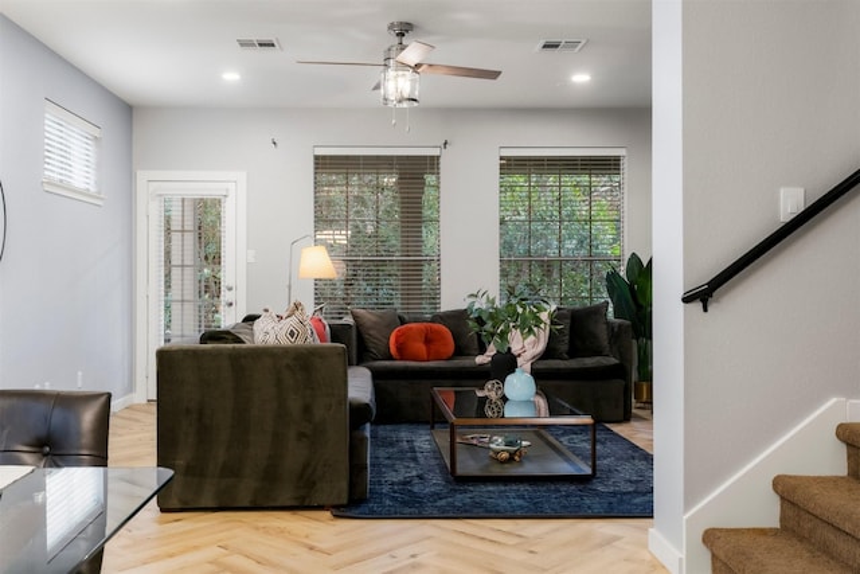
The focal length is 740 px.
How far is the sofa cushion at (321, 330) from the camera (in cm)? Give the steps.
Endpoints: (316, 315), (326, 343)
Real span ≈ 21.3 cm
Apparent span = √((326 - 316)² + (343 - 315)²) = 30 px
Distance = focal length × real span / apparent span = 740 × 21.3 / 30 = 525.4 cm
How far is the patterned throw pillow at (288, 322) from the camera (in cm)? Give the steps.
Endpoints: (253, 332), (314, 332)
Real span ≈ 34.9 cm
Apparent span = 314 - 253 = 61 px
Distance = focal length × real span / apparent span = 740 × 34.9 / 61 = 423.4 cm
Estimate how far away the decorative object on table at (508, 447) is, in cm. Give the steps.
Endpoints: (488, 444), (529, 444)
Real span ≈ 21.9 cm
Apparent span = 529 - 488 = 41 px
Distance = focal length × real span / apparent span = 740 × 21.9 / 41 = 395.3 cm
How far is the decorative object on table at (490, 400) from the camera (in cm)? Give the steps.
Endpoints: (491, 379), (491, 418)
Real span ≈ 22.4 cm
Apparent span = 418 - 379 = 39 px
Distance = focal length × real span / apparent span = 740 × 22.4 / 39 = 425.0 cm
